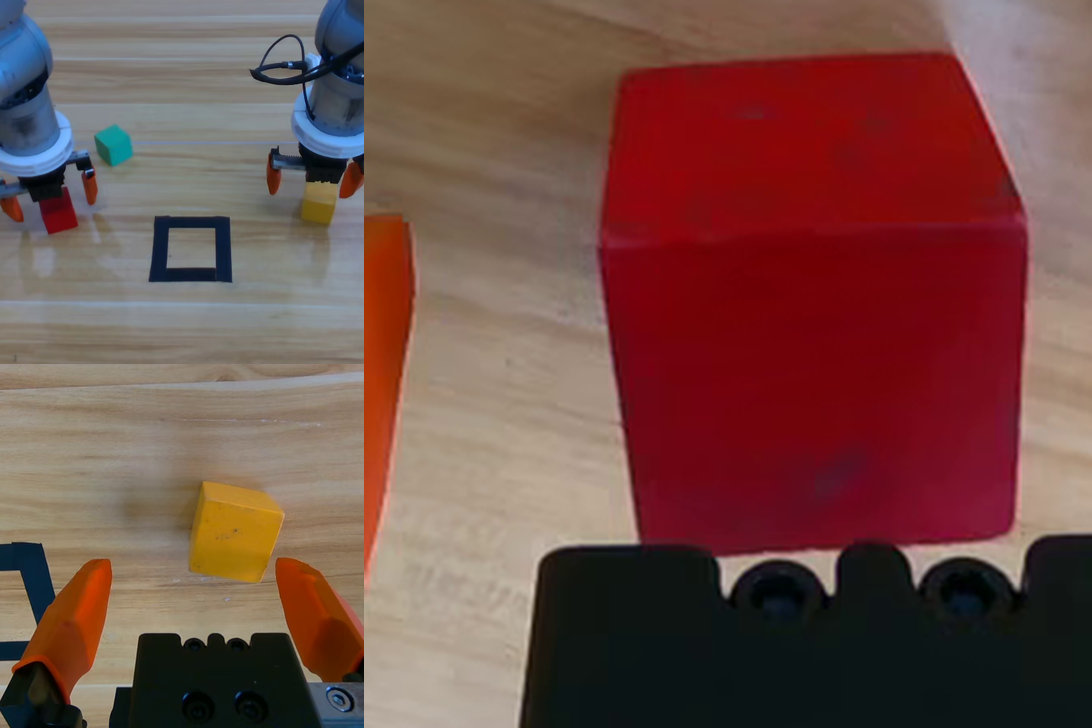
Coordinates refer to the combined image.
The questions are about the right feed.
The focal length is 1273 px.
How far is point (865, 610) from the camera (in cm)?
7.7
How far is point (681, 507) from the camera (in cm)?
12.5
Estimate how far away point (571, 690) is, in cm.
7.2
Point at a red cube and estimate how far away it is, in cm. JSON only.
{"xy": [816, 291], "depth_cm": 11.4}
